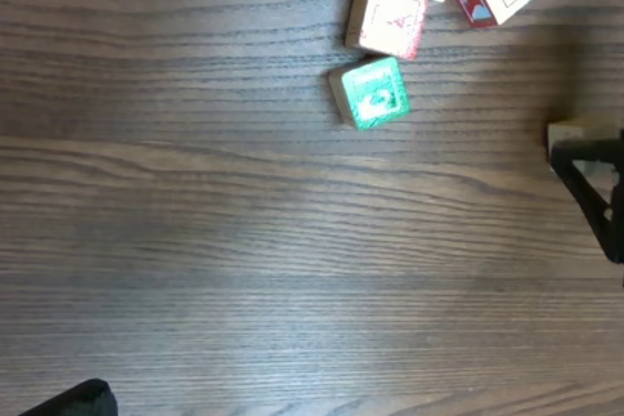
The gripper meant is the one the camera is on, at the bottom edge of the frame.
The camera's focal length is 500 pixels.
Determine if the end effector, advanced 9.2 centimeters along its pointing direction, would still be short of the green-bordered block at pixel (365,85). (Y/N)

Y.

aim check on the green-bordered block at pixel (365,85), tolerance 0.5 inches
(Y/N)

N.

